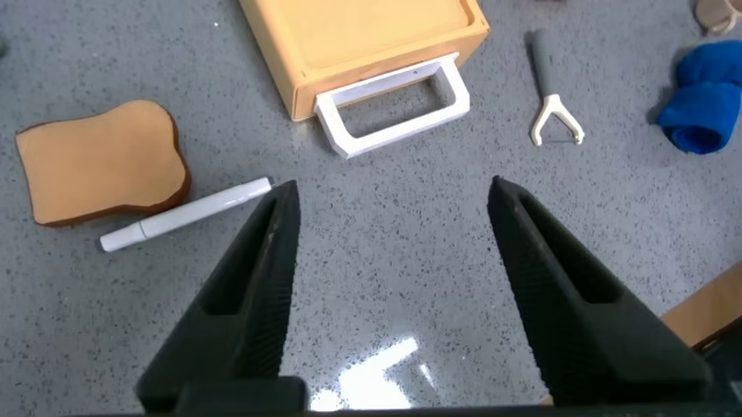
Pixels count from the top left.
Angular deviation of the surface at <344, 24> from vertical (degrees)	88
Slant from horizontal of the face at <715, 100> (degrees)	33
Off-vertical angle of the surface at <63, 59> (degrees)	90
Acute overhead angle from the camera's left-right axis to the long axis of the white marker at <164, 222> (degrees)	25
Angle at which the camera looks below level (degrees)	72
